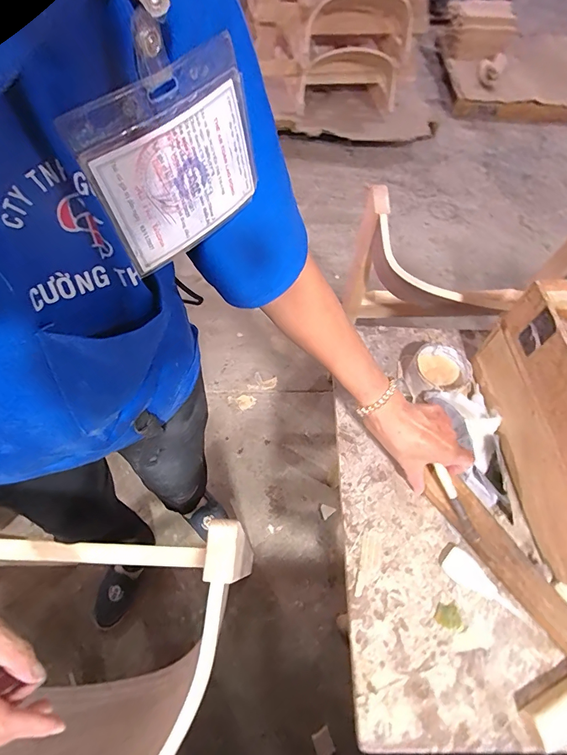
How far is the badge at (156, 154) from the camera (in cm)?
20.1
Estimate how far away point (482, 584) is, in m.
0.448
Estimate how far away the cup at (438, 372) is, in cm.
58.9
